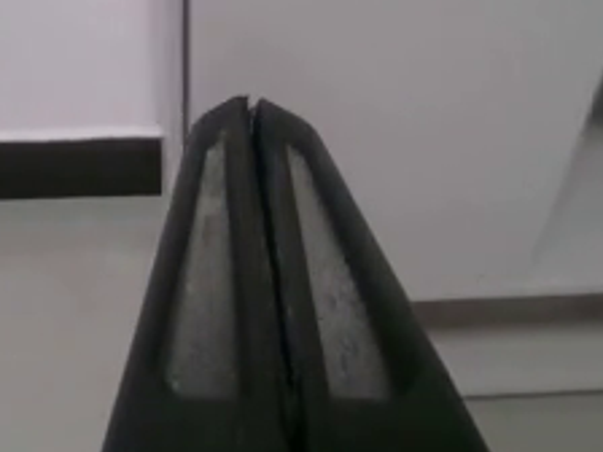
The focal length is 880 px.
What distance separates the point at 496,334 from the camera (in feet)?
2.788

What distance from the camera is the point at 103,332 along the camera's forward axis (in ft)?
2.736

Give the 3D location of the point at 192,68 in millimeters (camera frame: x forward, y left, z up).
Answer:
(523, 68, 96)

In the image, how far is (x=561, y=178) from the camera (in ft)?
2.118

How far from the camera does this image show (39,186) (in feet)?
3.044

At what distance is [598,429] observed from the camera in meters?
0.843

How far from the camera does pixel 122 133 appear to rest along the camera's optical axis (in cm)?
91.6

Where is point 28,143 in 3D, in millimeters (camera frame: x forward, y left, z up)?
(891, 292, 87)

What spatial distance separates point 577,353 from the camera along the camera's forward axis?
86.5 centimetres

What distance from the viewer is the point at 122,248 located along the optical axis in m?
0.904

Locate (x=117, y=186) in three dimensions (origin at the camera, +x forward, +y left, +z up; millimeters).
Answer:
(946, 207, 43)

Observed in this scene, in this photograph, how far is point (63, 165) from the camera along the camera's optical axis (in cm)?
91.5
